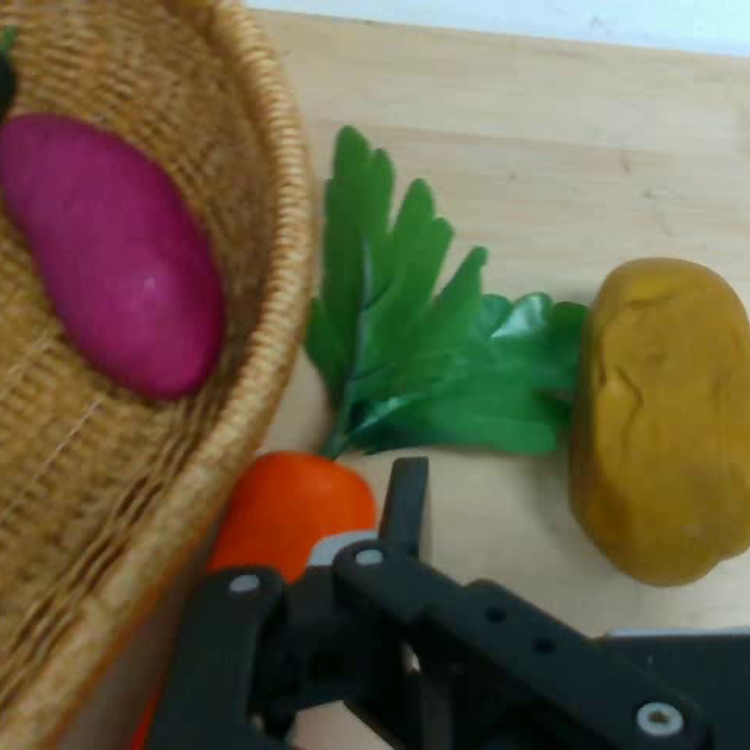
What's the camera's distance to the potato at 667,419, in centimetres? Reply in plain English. Looking through the camera, the potato at 667,419 is about 24.3 centimetres away.
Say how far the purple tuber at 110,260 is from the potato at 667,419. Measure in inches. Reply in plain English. From the purple tuber at 110,260 to the potato at 667,419 it is 6.0 inches.
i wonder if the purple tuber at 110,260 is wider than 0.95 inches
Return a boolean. True
